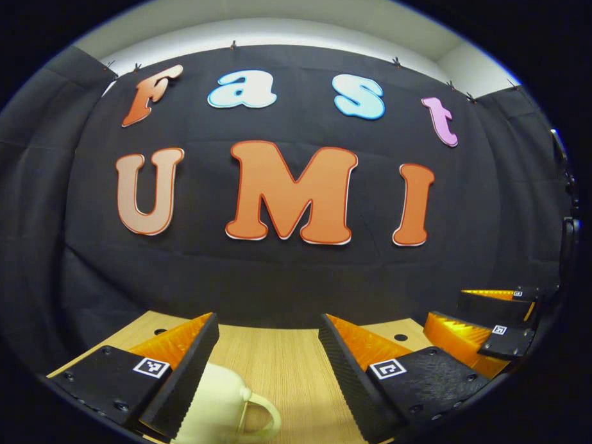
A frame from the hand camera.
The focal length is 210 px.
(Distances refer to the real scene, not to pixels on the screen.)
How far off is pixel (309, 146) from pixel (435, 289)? Looks like 89.6 cm.
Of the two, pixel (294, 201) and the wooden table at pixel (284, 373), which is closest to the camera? The wooden table at pixel (284, 373) is in front.
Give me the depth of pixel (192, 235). Approximately 61.6 cm.
